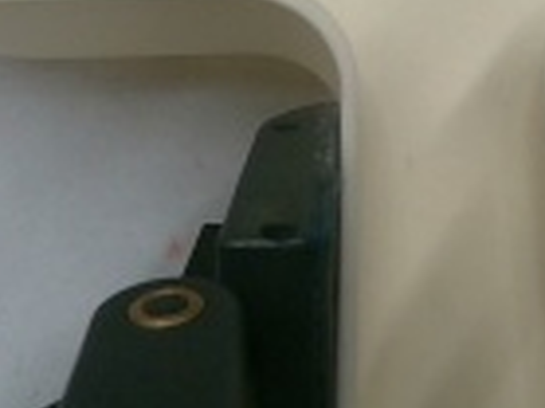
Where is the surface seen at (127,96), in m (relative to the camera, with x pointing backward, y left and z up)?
(-0.135, 0.021, 0.016)

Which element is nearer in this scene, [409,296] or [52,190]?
[409,296]

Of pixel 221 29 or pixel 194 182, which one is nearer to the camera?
pixel 221 29

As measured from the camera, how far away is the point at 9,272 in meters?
0.130

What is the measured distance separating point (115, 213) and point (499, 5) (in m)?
0.063

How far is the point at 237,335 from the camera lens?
7.1 cm

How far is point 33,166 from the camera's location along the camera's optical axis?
134 mm

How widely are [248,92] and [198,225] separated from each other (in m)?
0.022

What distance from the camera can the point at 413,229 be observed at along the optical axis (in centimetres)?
10.6

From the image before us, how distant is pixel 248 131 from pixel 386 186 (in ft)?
0.099

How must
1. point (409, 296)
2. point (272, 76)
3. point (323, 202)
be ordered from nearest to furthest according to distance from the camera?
point (323, 202) → point (409, 296) → point (272, 76)

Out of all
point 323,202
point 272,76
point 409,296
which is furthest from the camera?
point 272,76

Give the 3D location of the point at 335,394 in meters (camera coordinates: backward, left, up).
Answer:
(-0.080, -0.006, -0.018)

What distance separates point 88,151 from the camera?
5.25 inches

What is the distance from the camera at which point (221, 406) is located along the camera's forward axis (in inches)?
2.50

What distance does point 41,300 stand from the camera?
0.421ft

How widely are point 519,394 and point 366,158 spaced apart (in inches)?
1.40

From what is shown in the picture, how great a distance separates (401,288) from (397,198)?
0.011 meters

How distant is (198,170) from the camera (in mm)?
130

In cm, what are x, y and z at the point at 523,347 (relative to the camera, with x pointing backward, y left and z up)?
(-10.3, -3.1, -1.8)

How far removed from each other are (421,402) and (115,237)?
0.172 ft

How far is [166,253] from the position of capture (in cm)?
12.7

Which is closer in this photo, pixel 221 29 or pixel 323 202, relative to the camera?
pixel 323 202
